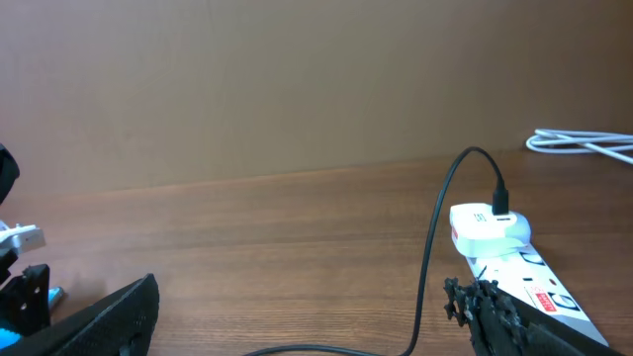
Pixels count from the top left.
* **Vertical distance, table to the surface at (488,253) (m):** 0.032
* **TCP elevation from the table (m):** 0.188
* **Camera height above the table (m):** 0.259
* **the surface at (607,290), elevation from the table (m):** 0.000
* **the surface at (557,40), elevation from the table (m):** 0.182
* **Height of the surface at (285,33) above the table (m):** 0.255
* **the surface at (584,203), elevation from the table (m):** 0.000
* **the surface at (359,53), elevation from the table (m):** 0.207
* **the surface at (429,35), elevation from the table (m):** 0.218
